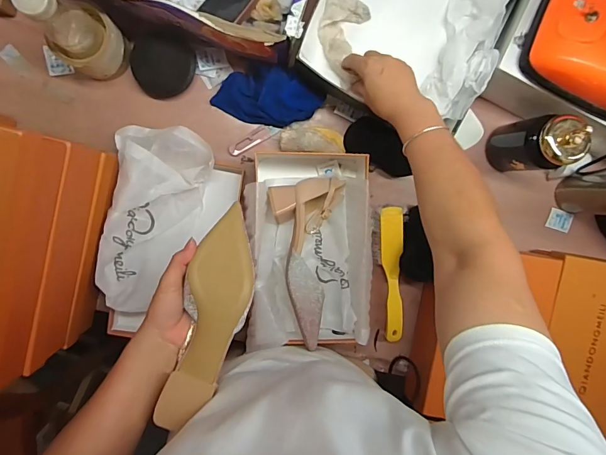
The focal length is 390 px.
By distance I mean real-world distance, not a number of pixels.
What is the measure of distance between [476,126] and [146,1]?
20.87 inches

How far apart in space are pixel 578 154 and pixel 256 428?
53.8 centimetres

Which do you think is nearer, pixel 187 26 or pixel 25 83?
pixel 187 26

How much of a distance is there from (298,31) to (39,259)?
0.408 metres

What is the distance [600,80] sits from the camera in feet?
1.690

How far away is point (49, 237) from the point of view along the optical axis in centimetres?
45.4

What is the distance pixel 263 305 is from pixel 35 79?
493 millimetres

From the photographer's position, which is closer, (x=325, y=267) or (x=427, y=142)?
(x=427, y=142)

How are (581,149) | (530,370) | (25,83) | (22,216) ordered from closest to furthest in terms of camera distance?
(530,370) → (22,216) → (581,149) → (25,83)

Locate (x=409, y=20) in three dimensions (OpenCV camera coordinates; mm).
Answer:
(159, -309, 584)

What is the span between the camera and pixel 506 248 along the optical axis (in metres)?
0.353

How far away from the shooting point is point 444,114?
0.578 m

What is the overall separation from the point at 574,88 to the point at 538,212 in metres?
0.234

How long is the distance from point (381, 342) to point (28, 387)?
0.639 m

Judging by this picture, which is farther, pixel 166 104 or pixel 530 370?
pixel 166 104

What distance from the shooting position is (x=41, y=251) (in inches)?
17.43

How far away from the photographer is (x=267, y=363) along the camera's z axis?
0.504 m

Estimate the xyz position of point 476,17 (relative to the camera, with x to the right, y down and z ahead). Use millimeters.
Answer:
(246, -299, 556)

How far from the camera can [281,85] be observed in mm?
584

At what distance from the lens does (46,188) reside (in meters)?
0.424

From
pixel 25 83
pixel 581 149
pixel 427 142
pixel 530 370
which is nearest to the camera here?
pixel 530 370

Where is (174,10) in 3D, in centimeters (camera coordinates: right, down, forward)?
(-15.9, -26.8, 48.4)

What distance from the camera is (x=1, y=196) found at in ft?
1.140
